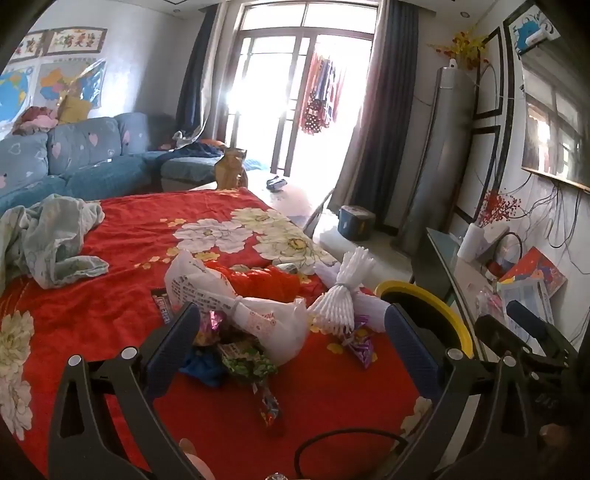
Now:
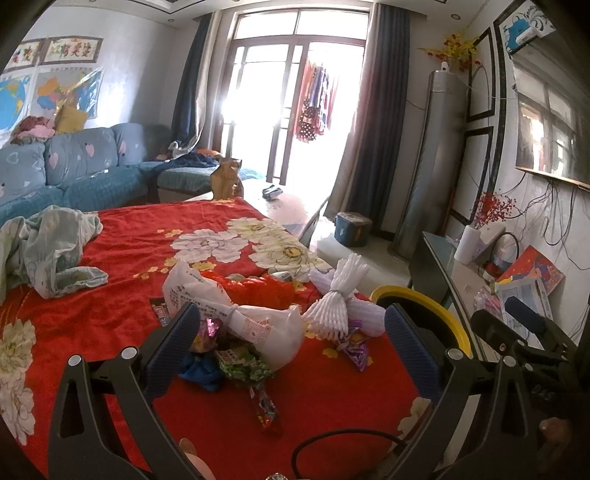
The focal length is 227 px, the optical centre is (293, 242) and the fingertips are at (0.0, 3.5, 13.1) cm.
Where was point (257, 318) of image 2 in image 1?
[261, 311]
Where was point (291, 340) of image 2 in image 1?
[296, 335]
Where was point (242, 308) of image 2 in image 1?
[246, 301]
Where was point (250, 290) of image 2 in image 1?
[255, 281]
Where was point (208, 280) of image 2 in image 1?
[212, 271]
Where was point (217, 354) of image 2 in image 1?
[220, 348]
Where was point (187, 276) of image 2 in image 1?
[189, 267]
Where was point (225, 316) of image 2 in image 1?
[229, 308]
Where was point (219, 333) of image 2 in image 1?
[222, 326]
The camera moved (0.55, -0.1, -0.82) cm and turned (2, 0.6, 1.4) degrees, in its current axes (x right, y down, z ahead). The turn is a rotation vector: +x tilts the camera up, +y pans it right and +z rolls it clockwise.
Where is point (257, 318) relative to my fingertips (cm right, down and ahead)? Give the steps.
Same point in image 1: (261, 311)
Lens distortion: small
Corrected for the turn = (261, 311) rotated by (-2, -0.6, -1.4) degrees = (260, 321)
Disparity in x = 260 - 257 = 3 px, too small to triangulate
Depth by eye ≈ 22.0 cm
Right of the camera ≈ -3.7 cm
Down from the camera ≈ 7.7 cm
Offset = (right, down, depth) - fingertips = (-3.7, 7.7, 22.0) - (0.0, 3.5, 13.1) = (-3.7, 4.2, 8.9) cm
Would closing now pinch that exact spot? no
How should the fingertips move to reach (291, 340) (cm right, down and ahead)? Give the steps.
Same point in image 1: (296, 335)
Lens distortion: small
Corrected for the turn = (296, 335) rotated by (-2, -0.6, -1.4) degrees = (296, 344)
Disparity in x = 296 - 291 = 5 px, too small to triangulate
Depth by eye ≈ 21.7 cm
Right of the camera ≈ -0.1 cm
Down from the camera ≈ 10.1 cm
Offset = (right, down, depth) - fingertips = (-0.1, 10.1, 21.7) - (0.0, 3.5, 13.1) = (-0.1, 6.6, 8.6) cm
Would closing now pinch that exact spot? no
